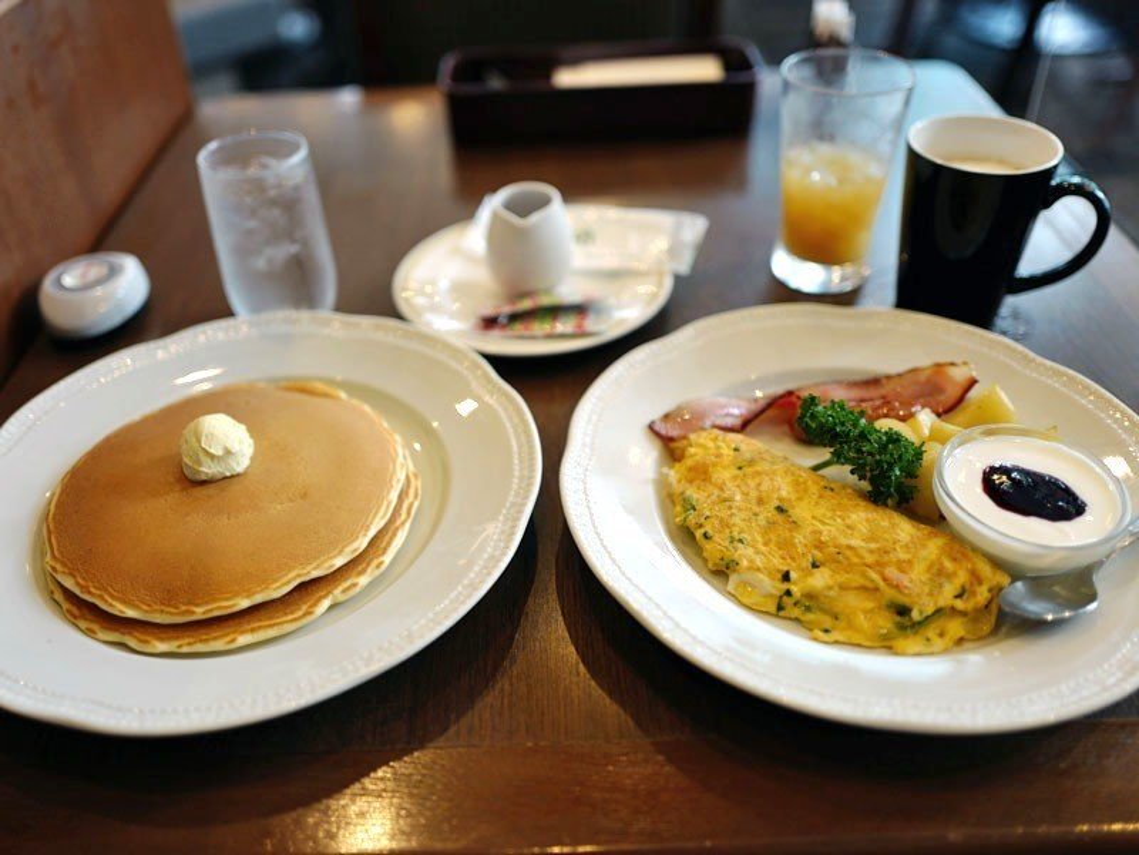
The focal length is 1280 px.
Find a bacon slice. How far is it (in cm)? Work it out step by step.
Position in the image: (854, 394)
Opposite edges: (649, 425), (974, 382)
Size in the image = √((974 - 649)² + (425 - 382)²) = 328 px
Real size ≈ 14.9 cm
Depth = focal length × real size / size in the image = 1280 × 14.9 / 328 = 58.1 cm
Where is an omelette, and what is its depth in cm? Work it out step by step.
Position in the image: (826, 550)
Opposite edges: (672, 476), (991, 630)
Size in the image = √((991 - 672)² + (630 - 476)²) = 354 px
Real size ≈ 14.1 cm
Depth = focal length × real size / size in the image = 1280 × 14.1 / 354 = 51.0 cm
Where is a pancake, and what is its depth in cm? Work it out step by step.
Position in the image: (252, 616)
Opposite edges: (87, 633), (400, 545)
Size in the image = √((400 - 87)² + (633 - 545)²) = 325 px
Real size ≈ 12.6 cm
Depth = focal length × real size / size in the image = 1280 × 12.6 / 325 = 49.6 cm
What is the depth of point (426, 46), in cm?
107.8
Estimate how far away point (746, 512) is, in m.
0.531
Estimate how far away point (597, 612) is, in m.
0.510
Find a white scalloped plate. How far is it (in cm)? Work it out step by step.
Position in the image: (471, 292)
Opposite edges: (392, 287), (657, 312)
Size in the image = √((657 - 392)² + (312 - 287)²) = 266 px
Real size ≈ 14.2 cm
Depth = focal length × real size / size in the image = 1280 × 14.2 / 266 = 68.3 cm
